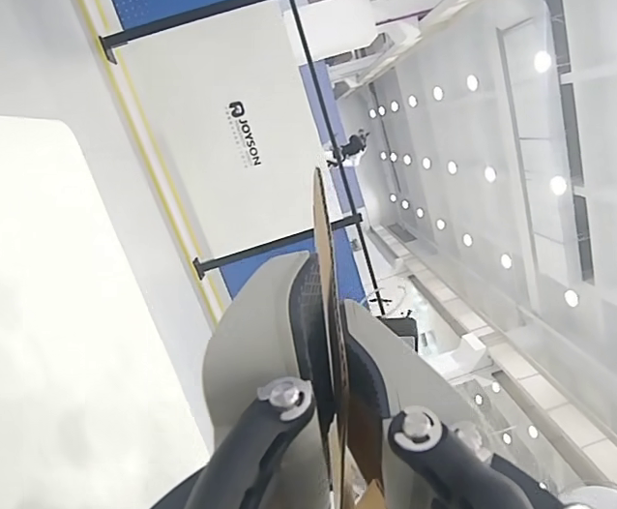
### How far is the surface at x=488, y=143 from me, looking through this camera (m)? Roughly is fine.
about 6.4 m

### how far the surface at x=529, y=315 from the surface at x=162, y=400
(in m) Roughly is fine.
about 6.8 m

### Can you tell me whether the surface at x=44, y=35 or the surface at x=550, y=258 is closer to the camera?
the surface at x=44, y=35

